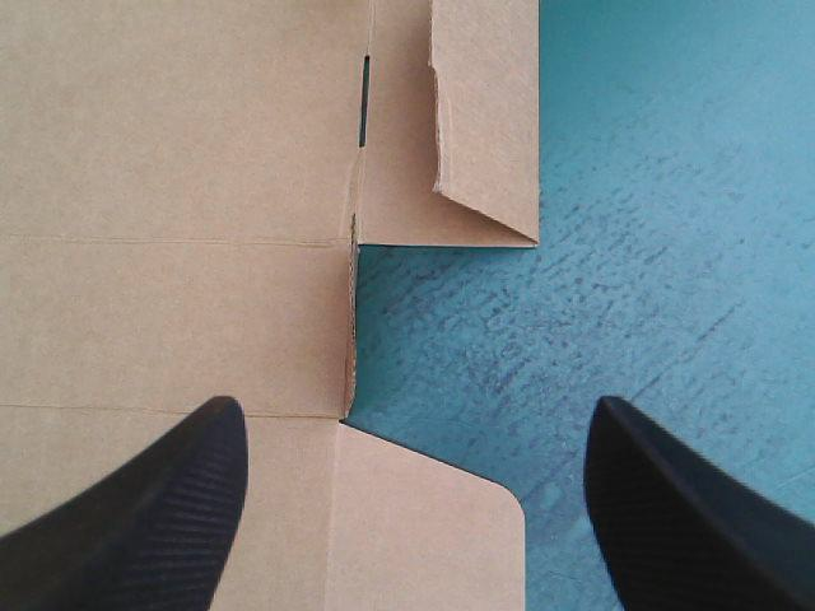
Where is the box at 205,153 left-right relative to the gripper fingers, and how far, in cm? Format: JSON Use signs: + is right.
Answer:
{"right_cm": -12.3}
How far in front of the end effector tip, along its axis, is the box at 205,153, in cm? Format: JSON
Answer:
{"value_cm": 27.8}
